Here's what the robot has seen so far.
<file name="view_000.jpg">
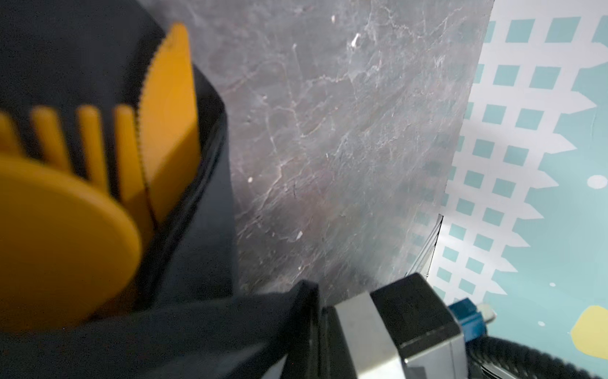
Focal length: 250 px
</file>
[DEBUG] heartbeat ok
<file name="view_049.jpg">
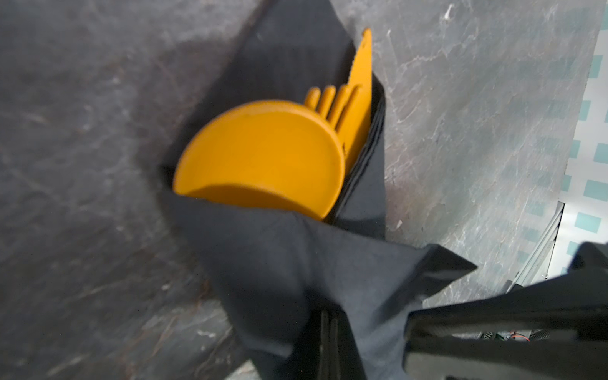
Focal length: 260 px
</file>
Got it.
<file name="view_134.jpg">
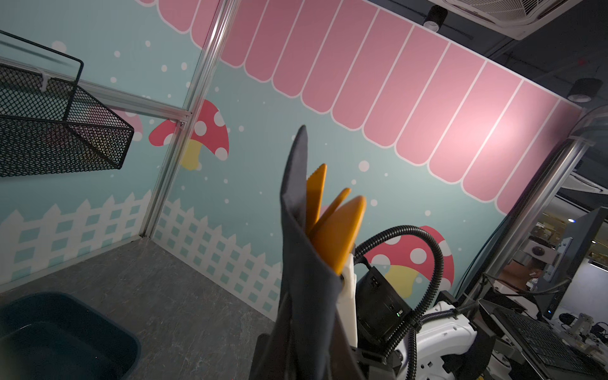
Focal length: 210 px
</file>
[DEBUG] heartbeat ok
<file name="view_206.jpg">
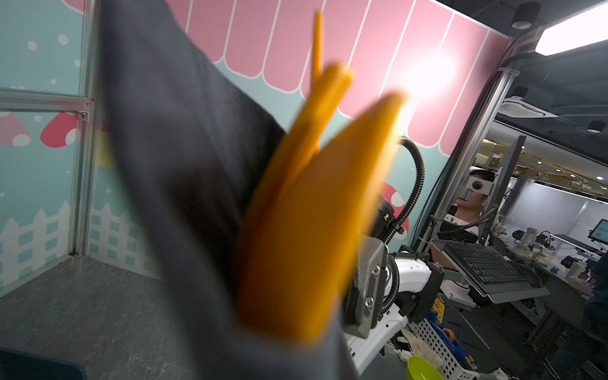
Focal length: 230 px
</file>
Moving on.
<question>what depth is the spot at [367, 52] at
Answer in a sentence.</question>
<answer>It's roughly 580 mm from the lens.</answer>
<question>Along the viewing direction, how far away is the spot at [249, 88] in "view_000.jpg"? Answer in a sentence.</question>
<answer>I'd say 81 mm.</answer>
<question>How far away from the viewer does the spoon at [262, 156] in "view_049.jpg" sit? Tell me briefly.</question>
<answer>Looks like 63 mm.</answer>
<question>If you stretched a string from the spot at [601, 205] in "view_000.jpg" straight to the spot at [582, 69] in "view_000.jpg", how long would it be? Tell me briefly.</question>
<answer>Close to 198 mm.</answer>
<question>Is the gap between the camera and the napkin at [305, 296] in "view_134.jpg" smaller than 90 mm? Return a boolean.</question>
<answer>True</answer>
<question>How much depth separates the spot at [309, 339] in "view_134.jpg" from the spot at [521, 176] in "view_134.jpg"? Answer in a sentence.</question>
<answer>The spot at [521, 176] in "view_134.jpg" is farther by 528 mm.</answer>
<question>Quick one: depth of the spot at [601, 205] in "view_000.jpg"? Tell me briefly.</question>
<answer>Around 356 mm.</answer>
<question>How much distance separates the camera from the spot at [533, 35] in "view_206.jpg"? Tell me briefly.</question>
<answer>Estimated at 503 mm.</answer>
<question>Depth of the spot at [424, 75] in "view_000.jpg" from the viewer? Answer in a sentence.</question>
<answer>The camera is 202 mm from the spot at [424, 75] in "view_000.jpg".</answer>
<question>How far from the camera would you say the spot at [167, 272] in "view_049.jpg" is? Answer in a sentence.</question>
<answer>The camera is 71 mm from the spot at [167, 272] in "view_049.jpg".</answer>
